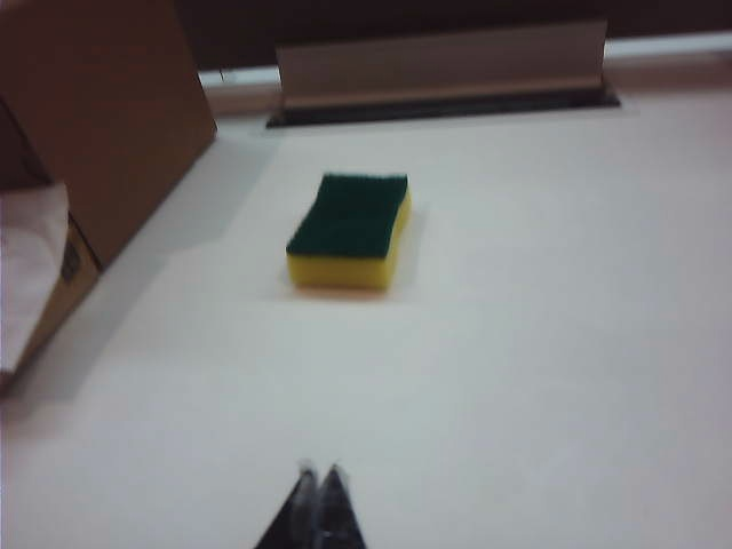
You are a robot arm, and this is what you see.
Point (41, 223) is how far from the camera?
A) 36 millimeters
B) 339 millimeters
C) 160 millimeters
D) 76 millimeters
B
depth of point (627, 495)
A) 142 millimeters
B) 230 millimeters
B
Compared with point (710, 320), is point (152, 299) farther from the camera?
A) No
B) Yes
B
Does the camera see point (247, 445) from a shorter distance than point (419, 311)?
A) No
B) Yes
B
I'm wondering how far point (152, 299) is from point (41, 223).
A) 144 millimeters
B) 83 millimeters
B
